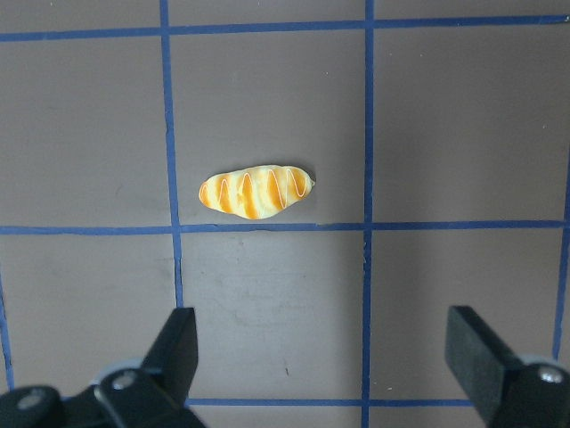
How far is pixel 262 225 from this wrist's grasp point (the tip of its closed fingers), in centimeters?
36.5

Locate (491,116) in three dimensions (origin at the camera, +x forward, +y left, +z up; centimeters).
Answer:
(48.8, -23.3, 11.3)

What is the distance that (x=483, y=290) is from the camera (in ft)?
1.711

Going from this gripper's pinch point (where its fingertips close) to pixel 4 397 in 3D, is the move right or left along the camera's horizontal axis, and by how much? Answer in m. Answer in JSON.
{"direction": "left", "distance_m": 0.075}

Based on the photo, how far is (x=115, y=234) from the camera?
20.93 inches

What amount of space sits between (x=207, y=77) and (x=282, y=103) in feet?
0.310

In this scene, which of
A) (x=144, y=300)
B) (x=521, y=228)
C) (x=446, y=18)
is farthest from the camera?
(x=144, y=300)

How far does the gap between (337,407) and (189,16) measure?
0.527 meters

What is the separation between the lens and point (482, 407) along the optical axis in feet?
0.384

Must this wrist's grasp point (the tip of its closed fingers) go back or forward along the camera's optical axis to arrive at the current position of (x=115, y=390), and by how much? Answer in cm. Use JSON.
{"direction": "back", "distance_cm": 6.5}

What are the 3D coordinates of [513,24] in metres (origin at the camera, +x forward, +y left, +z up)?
(0.471, -0.251, 0.214)

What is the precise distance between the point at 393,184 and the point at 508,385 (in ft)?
1.358

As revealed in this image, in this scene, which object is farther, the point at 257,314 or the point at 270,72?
the point at 257,314

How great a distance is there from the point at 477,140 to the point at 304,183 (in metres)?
0.213

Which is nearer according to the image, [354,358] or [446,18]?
[446,18]

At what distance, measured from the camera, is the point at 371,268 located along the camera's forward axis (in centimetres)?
52.4

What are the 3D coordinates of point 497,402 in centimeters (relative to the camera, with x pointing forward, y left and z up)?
(10.6, -5.2, -4.8)

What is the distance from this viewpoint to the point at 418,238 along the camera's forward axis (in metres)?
0.515

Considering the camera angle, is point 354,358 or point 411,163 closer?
point 411,163

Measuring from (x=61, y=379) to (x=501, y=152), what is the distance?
644 millimetres

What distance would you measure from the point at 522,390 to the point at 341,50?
1.484 feet

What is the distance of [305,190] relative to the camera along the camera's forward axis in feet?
1.586

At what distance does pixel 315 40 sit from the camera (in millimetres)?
484

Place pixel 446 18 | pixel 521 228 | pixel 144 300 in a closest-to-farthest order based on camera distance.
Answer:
pixel 446 18 → pixel 521 228 → pixel 144 300

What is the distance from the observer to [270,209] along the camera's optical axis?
48.6cm

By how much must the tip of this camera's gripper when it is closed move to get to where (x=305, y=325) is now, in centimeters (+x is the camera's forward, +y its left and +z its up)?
(38.1, -0.6, -10.7)

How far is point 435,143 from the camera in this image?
1.628 ft
